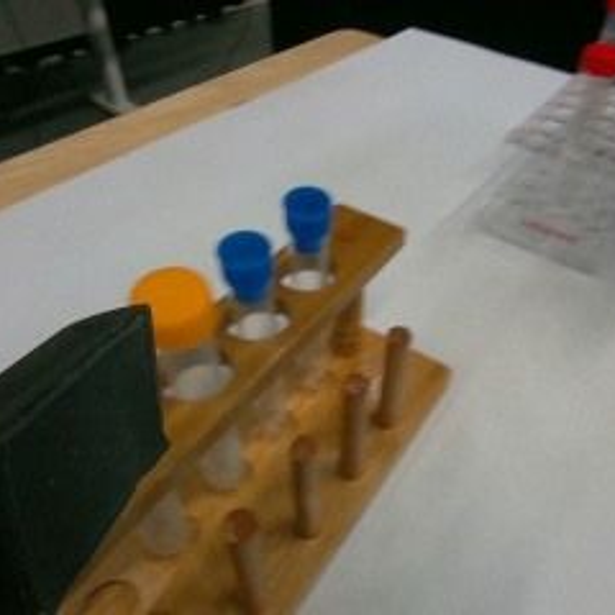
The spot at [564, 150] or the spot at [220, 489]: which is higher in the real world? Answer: spot at [564, 150]
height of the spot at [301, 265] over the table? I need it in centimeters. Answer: 9.9
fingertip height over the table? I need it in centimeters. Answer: 14.1
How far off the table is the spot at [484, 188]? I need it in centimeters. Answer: 0.0
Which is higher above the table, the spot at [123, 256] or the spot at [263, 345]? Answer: spot at [263, 345]
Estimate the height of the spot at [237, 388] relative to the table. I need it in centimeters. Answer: 8.5
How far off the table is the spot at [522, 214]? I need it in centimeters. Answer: 2.1
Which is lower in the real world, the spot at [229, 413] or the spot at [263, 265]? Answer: spot at [229, 413]
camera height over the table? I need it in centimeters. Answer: 22.5
